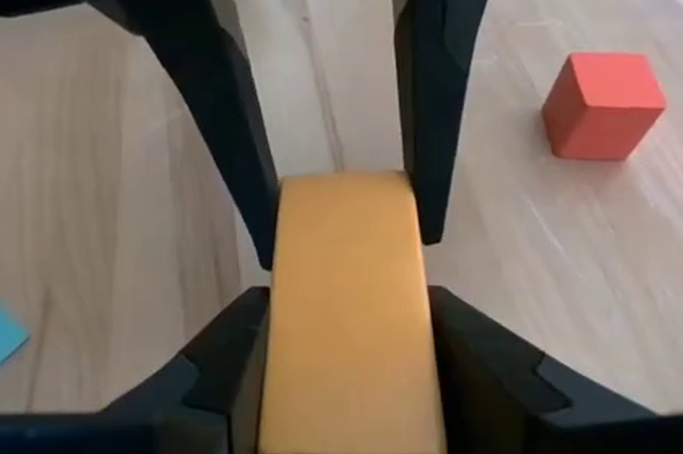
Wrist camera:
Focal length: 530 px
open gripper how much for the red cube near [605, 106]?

about 4.5 centimetres

